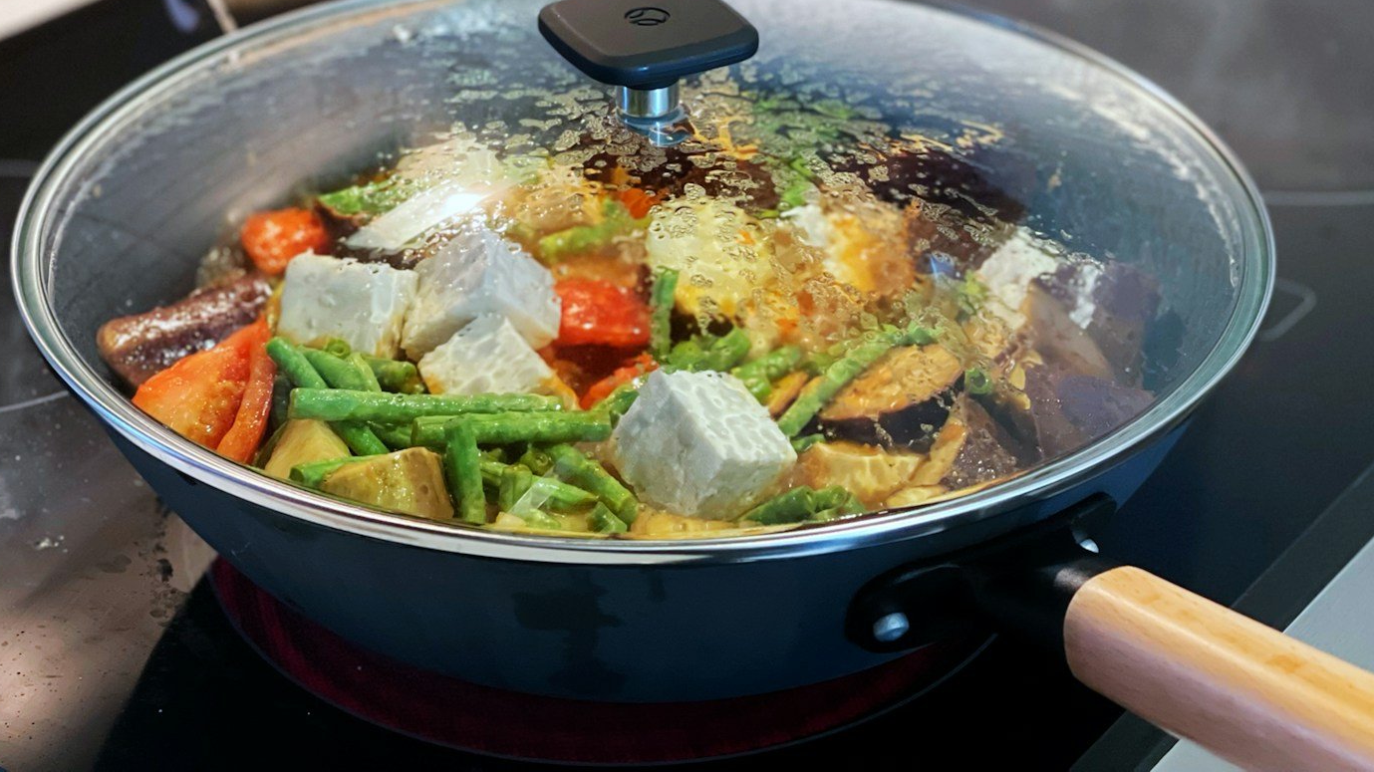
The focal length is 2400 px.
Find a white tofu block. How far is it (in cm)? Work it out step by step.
Location: (700, 444)
Edges: (619, 425), (788, 468)
Apparent size = √((788 - 619)² + (468 - 425)²) = 174 px
Real size ≈ 3.6 cm
Distance from the camera = focal length · real size / apparent size = 2400 · 3.6 / 174 = 49.7 cm
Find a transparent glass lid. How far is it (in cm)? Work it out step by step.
Location: (746, 216)
Edges: (77, 139), (1262, 274)
Apparent size = √((1262 - 77)² + (274 - 139)²) = 1193 px
Real size ≈ 27.1 cm
Distance from the camera = focal length · real size / apparent size = 2400 · 27.1 / 1193 = 54.5 cm
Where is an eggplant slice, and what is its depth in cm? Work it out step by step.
Location: (180, 328)
Edges: (106, 360), (270, 288)
Apparent size = √((270 - 106)² + (360 - 288)²) = 179 px
Real size ≈ 4.3 cm
Distance from the camera = focal length · real size / apparent size = 2400 · 4.3 / 179 = 57.7 cm
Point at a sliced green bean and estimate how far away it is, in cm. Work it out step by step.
Location: (410, 404)
Edges: (289, 404), (557, 404)
Apparent size = 557 - 289 = 268 px
Real size ≈ 5.8 cm
Distance from the camera = focal length · real size / apparent size = 2400 · 5.8 / 268 = 51.9 cm
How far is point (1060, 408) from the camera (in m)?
0.509
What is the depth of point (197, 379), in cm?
53.4
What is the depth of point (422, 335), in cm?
53.2
